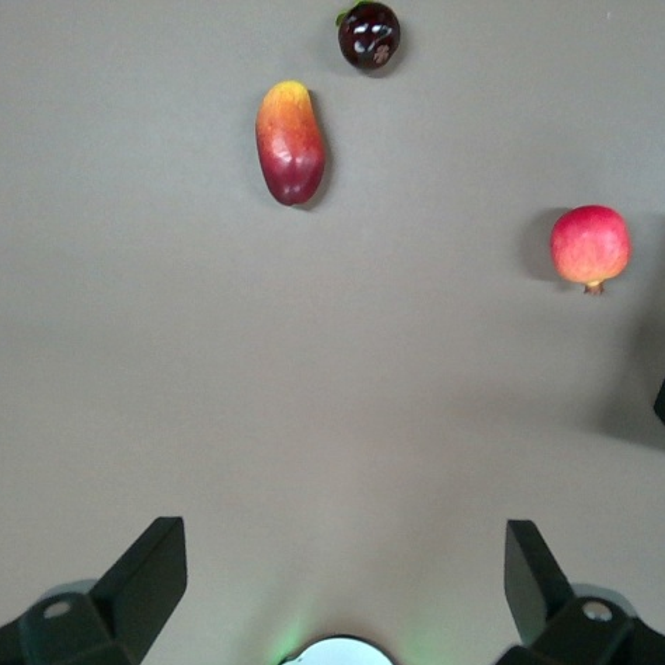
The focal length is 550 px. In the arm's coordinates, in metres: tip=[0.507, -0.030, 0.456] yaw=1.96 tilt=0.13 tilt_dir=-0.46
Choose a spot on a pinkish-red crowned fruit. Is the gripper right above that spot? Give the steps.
Pinkish-red crowned fruit: pixel (591, 239)
Going straight down, the gripper lands at: (410, 326)
Gap right in the picture ≈ 0.174 m
Gap up in the picture ≈ 0.093 m
Picture right, in the arm's axes = (cos(yaw), sin(yaw)) = (cos(1.96), sin(1.96)) = (-0.379, 0.925)
Picture up, in the arm's axes = (-sin(yaw), cos(yaw)) = (-0.925, -0.379)
Move = gap right × picture right + gap up × picture up = 0.174 × (-0.379, 0.925) + 0.093 × (-0.925, -0.379) = (-0.152, 0.126) m
Goal = tip + move = (0.507, -0.030) + (-0.152, 0.126) = (0.355, 0.096) m
Length of the move = √((-0.152)² + 0.126²) = 0.197 m
Lined up (within 0.02 m)? 0.197 ≥ 0.02, so no
